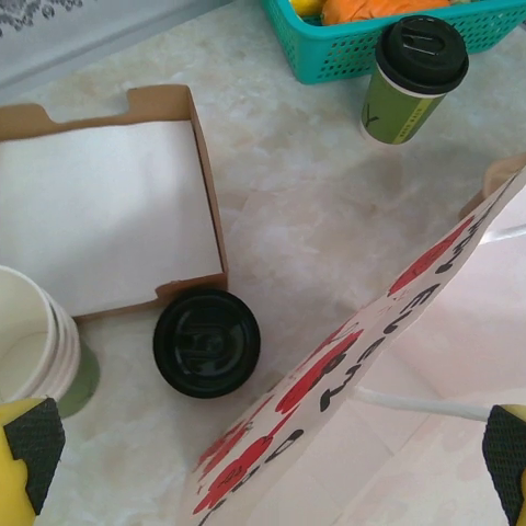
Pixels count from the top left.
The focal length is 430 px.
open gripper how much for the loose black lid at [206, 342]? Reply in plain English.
3.5 inches
